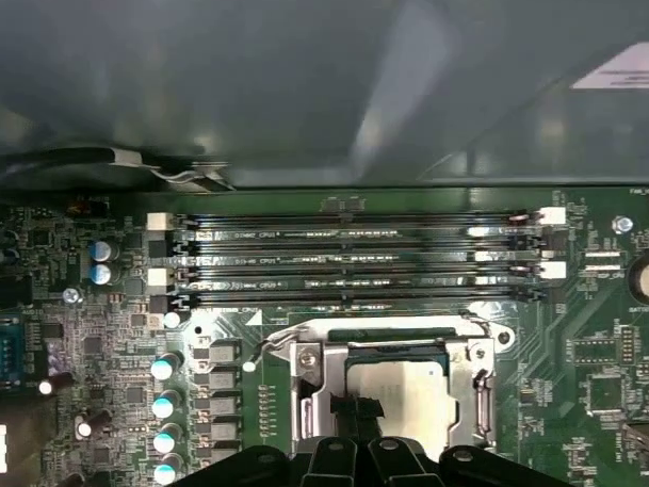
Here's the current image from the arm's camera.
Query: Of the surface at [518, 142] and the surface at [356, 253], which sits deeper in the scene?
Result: The surface at [356, 253] is further.
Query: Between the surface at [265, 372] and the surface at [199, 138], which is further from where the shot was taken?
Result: Probably the surface at [265, 372].
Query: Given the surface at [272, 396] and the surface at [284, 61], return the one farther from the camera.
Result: The surface at [272, 396] sits farther back.
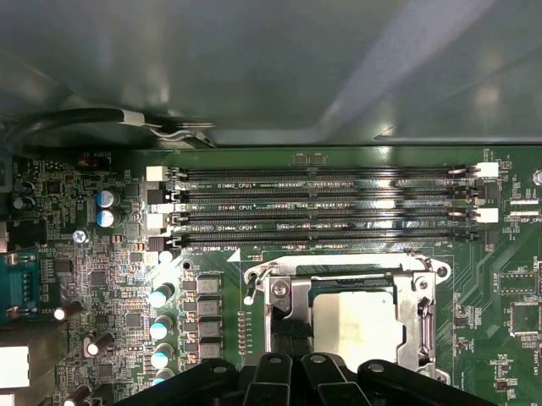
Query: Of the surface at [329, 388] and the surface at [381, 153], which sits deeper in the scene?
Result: The surface at [381, 153] is further.
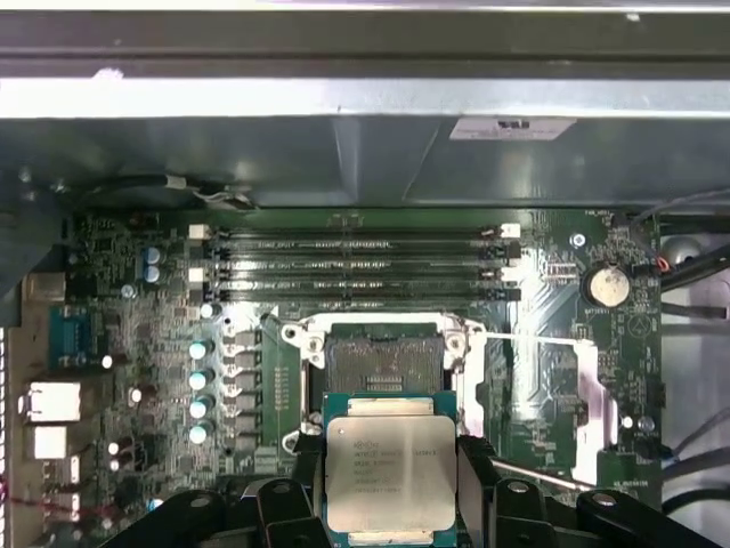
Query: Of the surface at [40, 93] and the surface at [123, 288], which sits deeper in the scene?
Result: The surface at [123, 288] is further.
